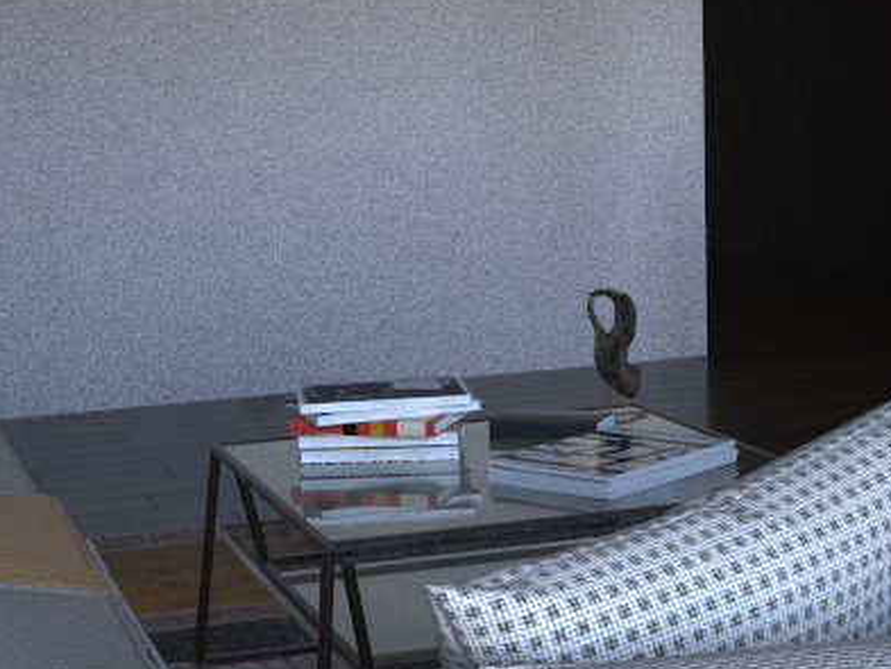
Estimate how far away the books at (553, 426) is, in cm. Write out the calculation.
Edges: (489, 424), (604, 418)
Real span ~ 18.8 cm
Span in pixels = sqrt((604 - 489)**2 + (424 - 418)**2) = 115 px
Focal length ~ 2010 px
Depth = focal length * real span / span in pixels = 2010 * 18.8 / 115 = 328.6 cm
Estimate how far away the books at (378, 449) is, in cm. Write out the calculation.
Edges: (300, 452), (461, 446)
Real span ~ 25.6 cm
Span in pixels = sqrt((461 - 300)**2 + (452 - 446)**2) = 161 px
Depth = focal length * real span / span in pixels = 2010 * 25.6 / 161 = 319.6 cm
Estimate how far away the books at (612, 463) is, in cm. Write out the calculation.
Edges: (488, 476), (736, 454)
Real span ~ 36.4 cm
Span in pixels = sqrt((736 - 488)**2 + (476 - 454)**2) = 249 px
Depth = focal length * real span / span in pixels = 2010 * 36.4 / 249 = 293.8 cm
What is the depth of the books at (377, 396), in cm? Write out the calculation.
Edges: (297, 403), (472, 394)
Real span ~ 27.6 cm
Span in pixels = sqrt((472 - 297)**2 + (403 - 394)**2) = 175 px
Depth = focal length * real span / span in pixels = 2010 * 27.6 / 175 = 317.0 cm
